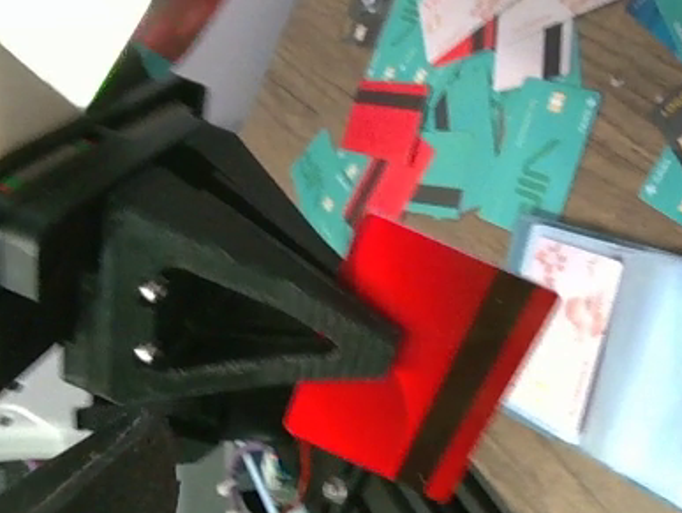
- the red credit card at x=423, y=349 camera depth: 0.183 m
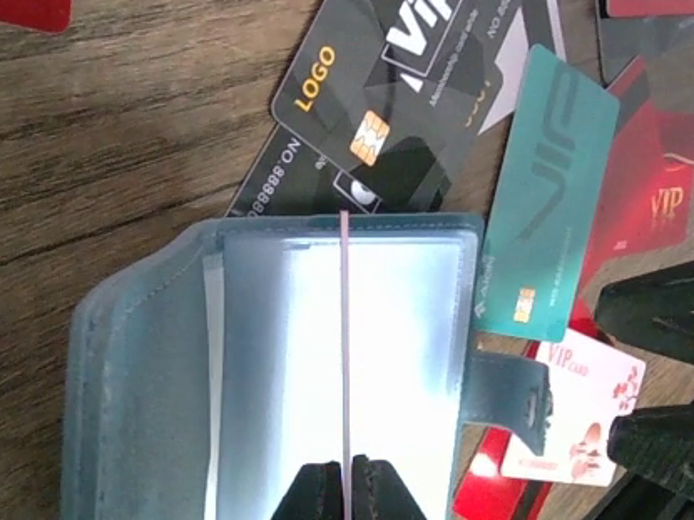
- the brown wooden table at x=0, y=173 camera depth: 0.106 m
